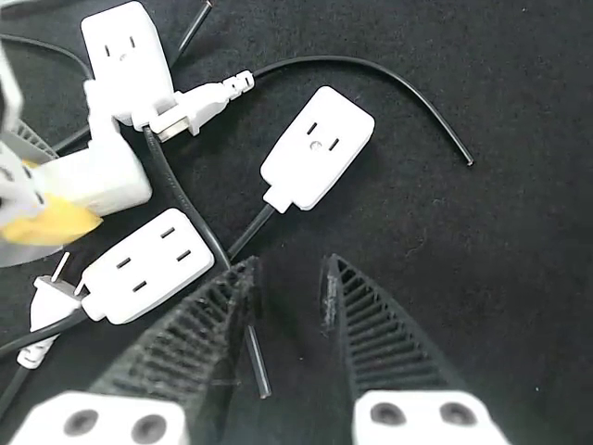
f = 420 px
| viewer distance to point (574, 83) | 20.0 cm. |
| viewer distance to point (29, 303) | 19.2 cm. |
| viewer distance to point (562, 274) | 18.6 cm. |
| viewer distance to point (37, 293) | 18.2 cm. |
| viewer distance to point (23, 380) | 18.5 cm. |
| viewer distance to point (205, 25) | 21.3 cm. |
